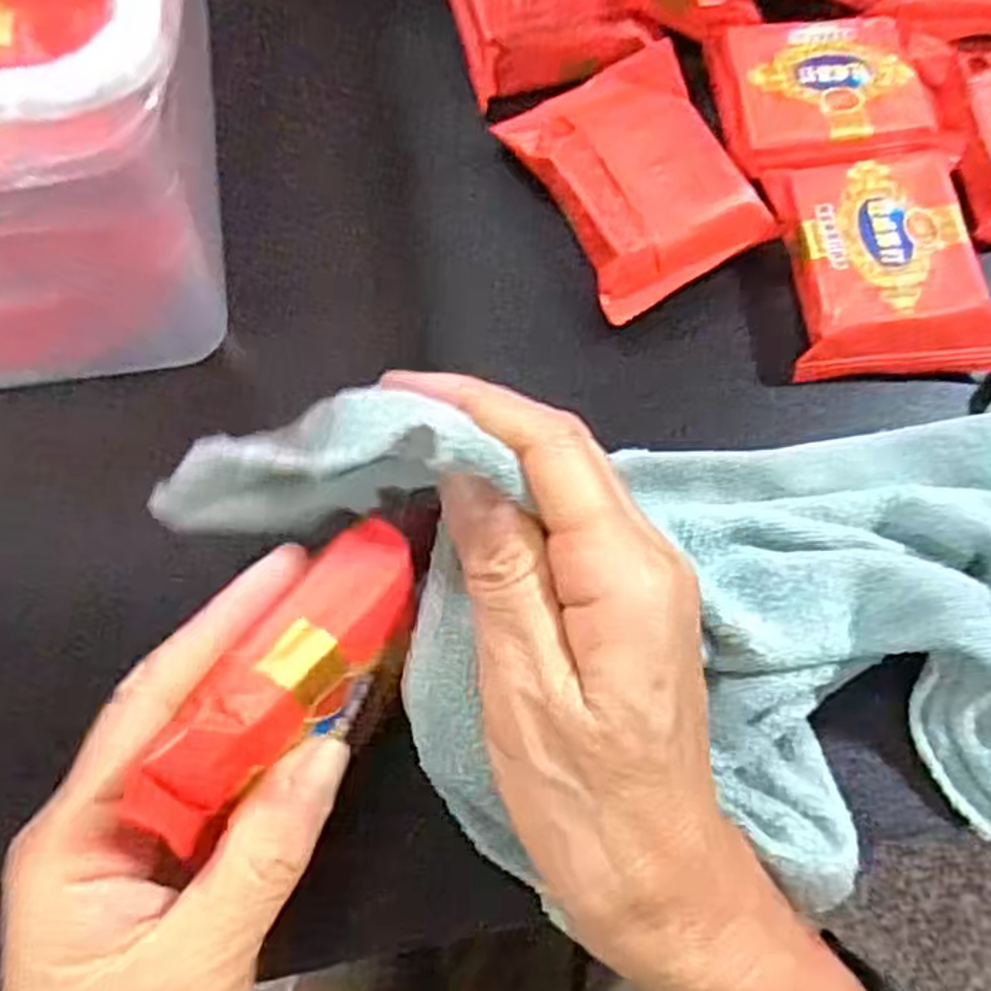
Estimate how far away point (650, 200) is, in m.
0.30
